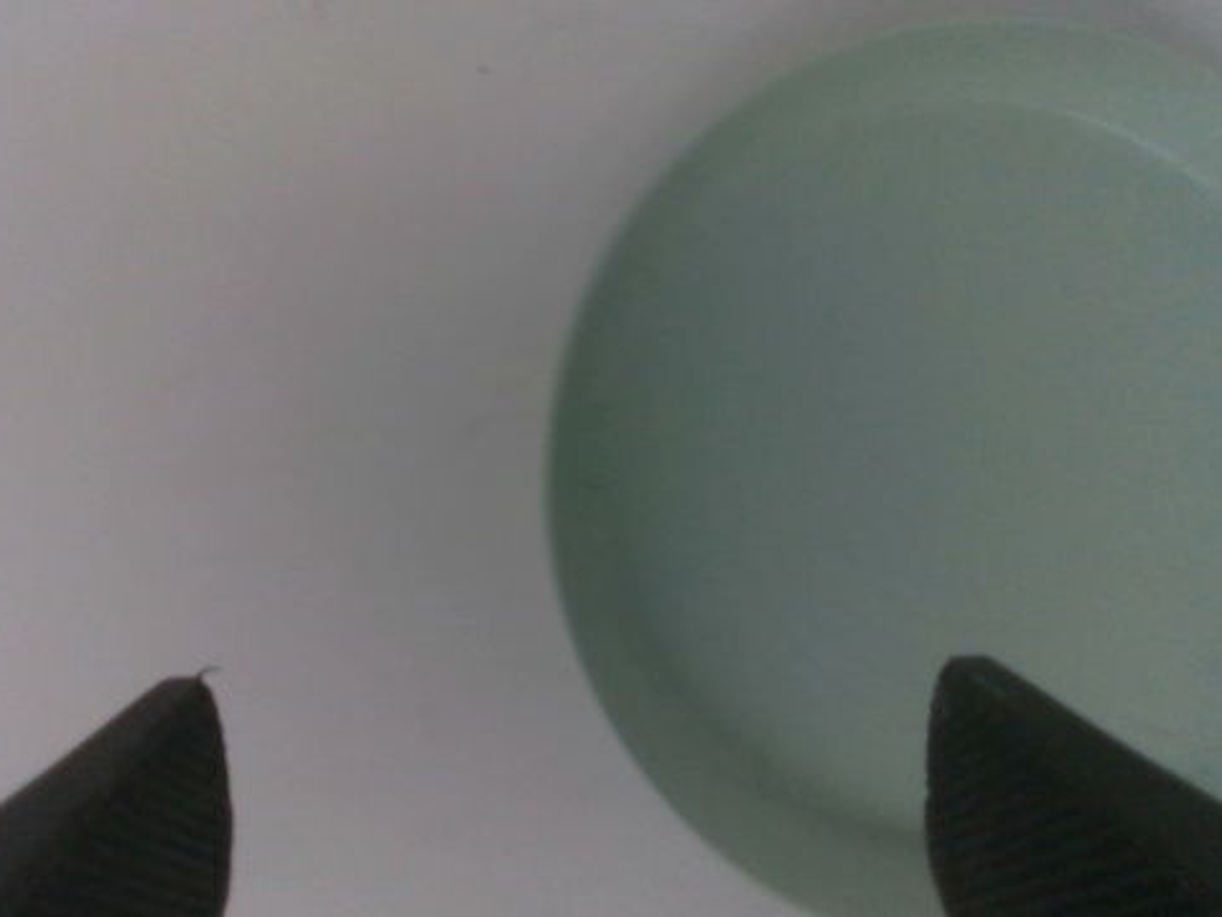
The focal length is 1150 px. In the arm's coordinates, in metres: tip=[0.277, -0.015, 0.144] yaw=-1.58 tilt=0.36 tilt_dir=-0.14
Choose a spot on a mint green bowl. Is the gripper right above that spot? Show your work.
Mint green bowl: pixel (953, 421)
Spot straight below the gripper: (538, 582)
Offset right in the image ~ 0.089 m
Offset up in the image ~ 0.030 m
Image right, in the arm's axes = (cos(yaw), sin(yaw)) = (cos(-1.58), sin(-1.58)) = (-0.009, -1.000)
Image up, in the arm's axes = (-sin(yaw), cos(yaw)) = (1.000, -0.009)
Move = offset right * image right + offset up * image up = 0.089 * (-0.009, -1.000) + 0.030 * (1.000, -0.009) = (0.029, -0.089) m
New position = tip + move = (0.277, -0.015) + (0.029, -0.089) = (0.306, -0.104) m
Distance to move = sqrt(0.029**2 + (-0.089)**2) = 0.094 m
Lined up (within 0.02 m)? 0.094 >= 0.02, so no
